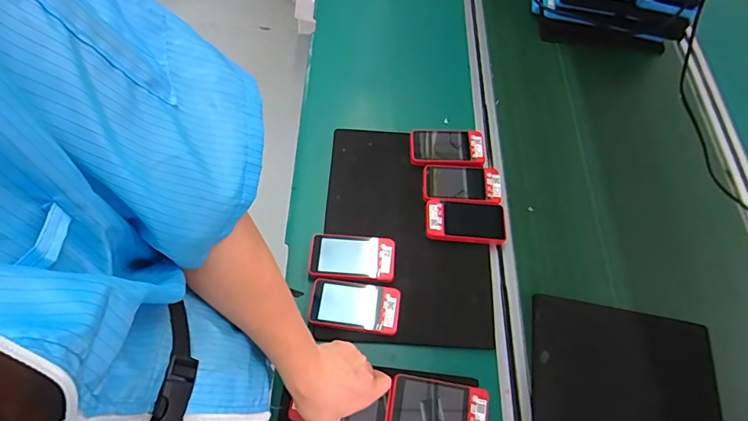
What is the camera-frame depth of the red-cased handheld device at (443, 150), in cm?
72.4
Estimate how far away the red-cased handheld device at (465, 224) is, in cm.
66.4
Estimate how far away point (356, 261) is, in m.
0.620
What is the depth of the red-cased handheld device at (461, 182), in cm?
69.4
